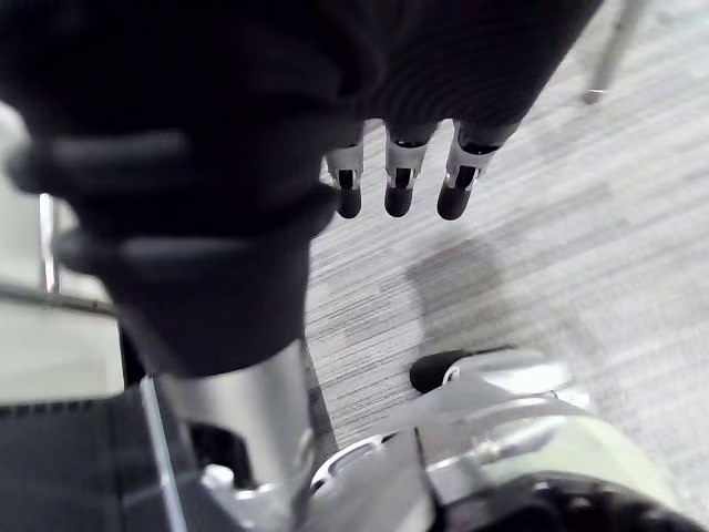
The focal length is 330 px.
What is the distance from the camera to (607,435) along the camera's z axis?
0.142 m

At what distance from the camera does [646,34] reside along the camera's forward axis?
589 mm

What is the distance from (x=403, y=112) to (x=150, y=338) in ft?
0.237

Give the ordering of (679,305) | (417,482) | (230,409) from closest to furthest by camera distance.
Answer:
(230,409) < (417,482) < (679,305)

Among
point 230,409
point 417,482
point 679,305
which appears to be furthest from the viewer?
point 679,305

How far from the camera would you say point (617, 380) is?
1.634 ft

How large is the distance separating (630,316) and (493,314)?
19.4 cm

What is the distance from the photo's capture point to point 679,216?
519 mm

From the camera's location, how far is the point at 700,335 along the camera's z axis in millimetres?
476

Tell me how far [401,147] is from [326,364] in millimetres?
544

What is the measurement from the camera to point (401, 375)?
0.606m

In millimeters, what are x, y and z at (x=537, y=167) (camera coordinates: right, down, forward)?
(348, -201, 606)

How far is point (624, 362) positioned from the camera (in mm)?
501

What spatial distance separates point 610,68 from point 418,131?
0.735 m

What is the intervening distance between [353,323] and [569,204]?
17.11 inches

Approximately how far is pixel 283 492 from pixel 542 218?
0.639 metres

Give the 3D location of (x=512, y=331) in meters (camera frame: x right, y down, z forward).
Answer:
(0.280, 0.089, 0.561)

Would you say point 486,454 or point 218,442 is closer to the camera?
point 218,442

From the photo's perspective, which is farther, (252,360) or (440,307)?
(440,307)

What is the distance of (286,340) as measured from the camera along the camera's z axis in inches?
2.83

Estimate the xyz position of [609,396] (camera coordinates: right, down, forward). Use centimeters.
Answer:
(39.4, 17.5, 49.7)

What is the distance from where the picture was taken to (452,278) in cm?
61.4

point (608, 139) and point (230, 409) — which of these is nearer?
point (230, 409)
